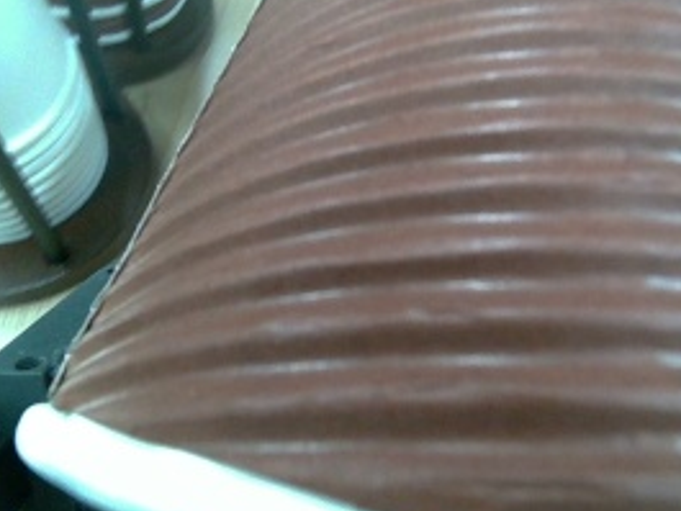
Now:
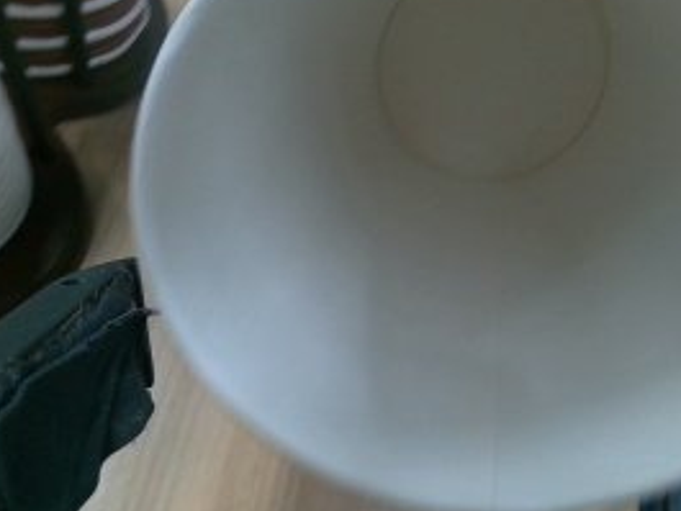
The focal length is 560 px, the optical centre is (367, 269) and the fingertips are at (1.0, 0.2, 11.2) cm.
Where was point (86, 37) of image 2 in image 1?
[142, 2]
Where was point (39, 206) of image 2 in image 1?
[115, 162]
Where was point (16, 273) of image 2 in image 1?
[102, 222]
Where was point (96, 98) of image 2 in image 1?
[154, 62]
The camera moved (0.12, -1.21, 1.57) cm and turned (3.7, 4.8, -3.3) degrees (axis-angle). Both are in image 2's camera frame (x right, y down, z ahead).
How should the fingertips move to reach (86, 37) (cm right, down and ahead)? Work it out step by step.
Match in image 1: (142, 2)
Lens distortion: small
With the camera's turn undone = (142, 2) rotated by (-3.7, -4.8, 3.3) degrees = (108, 23)
Parallax in x = 108 - 86 = 22 px
Pixels from centre = 108 - 367 = -259 px
Depth = (focal length × move right - pixels from centre × move ahead) / parallax = (560 × 0.12 - (-259) × 1.57) / 22 = (67.2 - (-406.63)) / 22 = 473.83 / 22 = 21.5 cm
Right of the camera = (x - centre x) × depth / focal length = (86 - 367) × 21.5 / 560 = -10.8 cm
Down from the camera = (y - centre y) × depth / focal length = (37 - 269) × 21.5 / 560 = -8.9 cm
Offset = (right, down, depth) - fingertips = (-10.8, -8.9, 21.5) - (1.0, 0.2, 11.2) = (-11.8, -9.1, 10.3) cm
Would the fingertips close on that exact spot? no
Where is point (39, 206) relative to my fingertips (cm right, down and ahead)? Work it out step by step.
Match in image 1: (115, 162)
Lens distortion: small
With the camera's turn undone = (115, 162) rotated by (-3.7, -4.8, 3.3) degrees = (65, 179)
Parallax in y = 179 - 206 = -27 px
Pixels from centre = 179 - 269 = -90 px
Depth = (focal length × move down - pixels from centre × move ahead) / parallax = (560 × (-1.21) - (-90) × 1.57) / (-27) = (-677.6 - (-141.3)) / (-27) = -536.3 / (-27) = 19.9 cm
Right of the camera = (x - centre x) × depth / focal length = (39 - 367) × 19.9 / 560 = -11.7 cm
Down from the camera = (y - centre y) × depth / focal length = (206 - 269) × 19.9 / 560 = -2.2 cm
Offset = (right, down, depth) - fingertips = (-11.7, -2.2, 19.9) - (1.0, 0.2, 11.2) = (-12.7, -2.4, 8.7) cm
Would the fingertips close on that exact spot? no
